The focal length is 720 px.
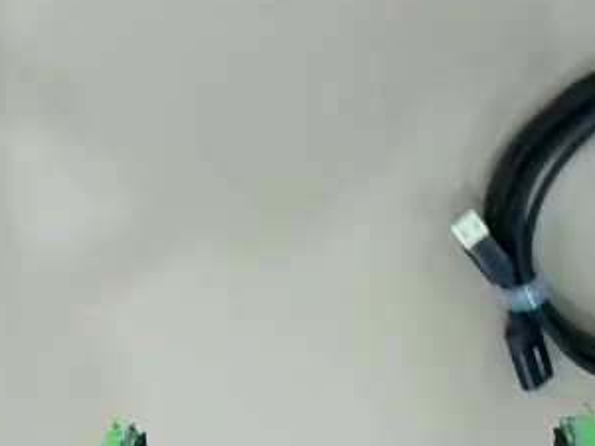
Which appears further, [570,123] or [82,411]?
[82,411]

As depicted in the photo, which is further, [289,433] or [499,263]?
[289,433]

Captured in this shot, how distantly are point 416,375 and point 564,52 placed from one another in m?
0.16

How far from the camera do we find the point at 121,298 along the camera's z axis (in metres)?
0.31

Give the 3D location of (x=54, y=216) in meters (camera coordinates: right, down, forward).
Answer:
(-0.106, -0.004, 0.302)

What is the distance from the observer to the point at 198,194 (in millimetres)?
302

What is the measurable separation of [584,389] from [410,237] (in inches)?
4.59

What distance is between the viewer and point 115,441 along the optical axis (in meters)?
0.13

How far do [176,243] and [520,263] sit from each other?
0.481 feet

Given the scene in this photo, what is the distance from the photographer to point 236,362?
1.030 ft

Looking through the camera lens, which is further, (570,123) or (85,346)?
(85,346)

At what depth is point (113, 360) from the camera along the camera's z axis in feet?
1.03

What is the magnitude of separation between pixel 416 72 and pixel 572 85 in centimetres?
7.0

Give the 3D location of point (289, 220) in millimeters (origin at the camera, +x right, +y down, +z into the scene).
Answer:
(-3, -1, 304)

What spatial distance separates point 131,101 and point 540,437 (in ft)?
0.81

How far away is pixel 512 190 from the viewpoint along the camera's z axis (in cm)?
29.3

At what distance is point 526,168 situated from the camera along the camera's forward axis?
29.2 cm

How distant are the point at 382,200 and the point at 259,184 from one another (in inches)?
2.06

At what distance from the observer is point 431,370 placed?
1.038ft

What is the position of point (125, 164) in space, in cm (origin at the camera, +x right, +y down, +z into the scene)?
(-7.3, -2.5, 29.9)

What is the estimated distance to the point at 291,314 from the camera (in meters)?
0.31
